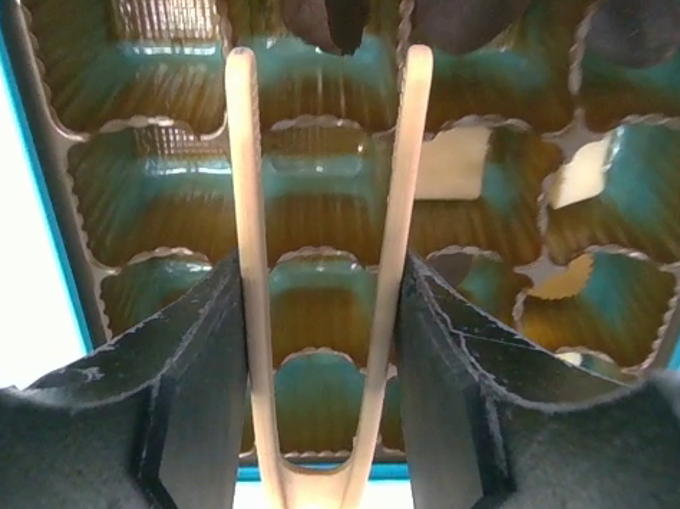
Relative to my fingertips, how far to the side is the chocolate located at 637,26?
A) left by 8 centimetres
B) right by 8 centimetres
B)
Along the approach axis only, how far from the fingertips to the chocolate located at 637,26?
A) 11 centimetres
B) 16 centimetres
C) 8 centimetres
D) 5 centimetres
D)
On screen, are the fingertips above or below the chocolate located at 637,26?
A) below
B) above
A)
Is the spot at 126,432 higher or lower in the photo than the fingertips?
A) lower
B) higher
A)
